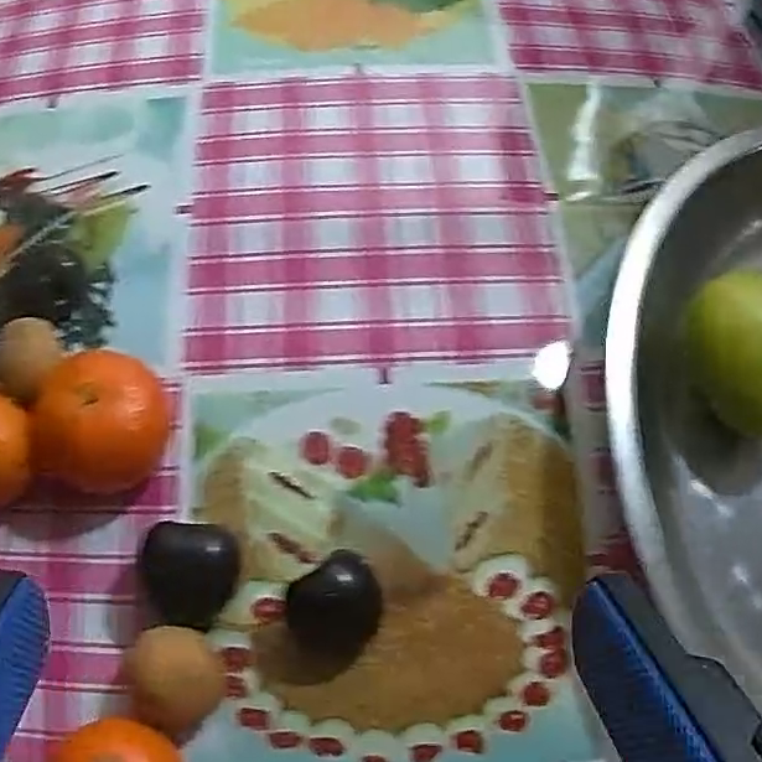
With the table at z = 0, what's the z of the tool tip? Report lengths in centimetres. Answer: Approx. 7.9 centimetres
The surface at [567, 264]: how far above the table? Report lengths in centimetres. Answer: Approx. 0.0 centimetres
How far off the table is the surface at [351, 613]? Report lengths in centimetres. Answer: Approx. 1.8 centimetres
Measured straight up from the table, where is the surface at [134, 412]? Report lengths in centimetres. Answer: Approx. 2.7 centimetres
